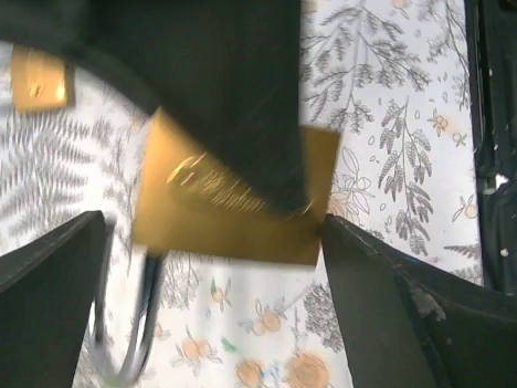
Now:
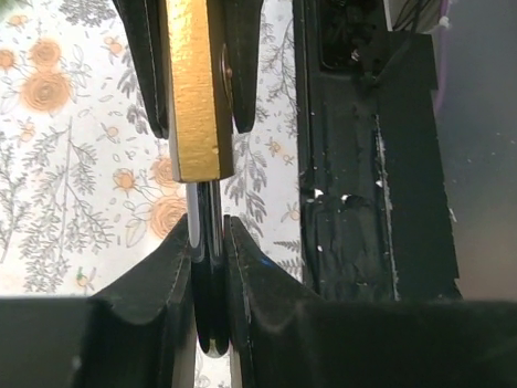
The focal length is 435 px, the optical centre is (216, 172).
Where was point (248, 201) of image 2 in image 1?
[408, 196]
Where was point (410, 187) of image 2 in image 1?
out of view
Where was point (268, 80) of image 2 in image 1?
[429, 31]
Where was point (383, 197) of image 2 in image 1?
out of view
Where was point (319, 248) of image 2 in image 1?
[504, 252]
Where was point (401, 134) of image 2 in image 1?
out of view
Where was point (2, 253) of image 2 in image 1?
[127, 264]
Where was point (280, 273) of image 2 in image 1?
on the gripper
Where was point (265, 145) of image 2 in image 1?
[428, 121]
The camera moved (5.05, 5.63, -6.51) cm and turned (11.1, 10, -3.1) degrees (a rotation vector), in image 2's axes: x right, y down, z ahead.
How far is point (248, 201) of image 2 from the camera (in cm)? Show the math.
Same point in image 1: (408, 196)
Lens distortion: small
With the camera's turn undone = (408, 196) rotated by (-11.1, -10, 3.1) degrees = (323, 287)
Shift in y = 287 - 201 = 86 px
Pixels from centre = 287 - 172 = 115 px
Depth = (focal length · move down - pixels from centre · move ahead) / shift = (435 · 5.63 - 115 · (-6.51)) / 86 = (2449.05 - (-748.65)) / 86 = 3197.7 / 86 = 37.2 cm
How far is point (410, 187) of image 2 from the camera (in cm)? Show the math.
Same point in image 1: out of view, so can't triangulate
Depth by eye ≈ 38.2 cm
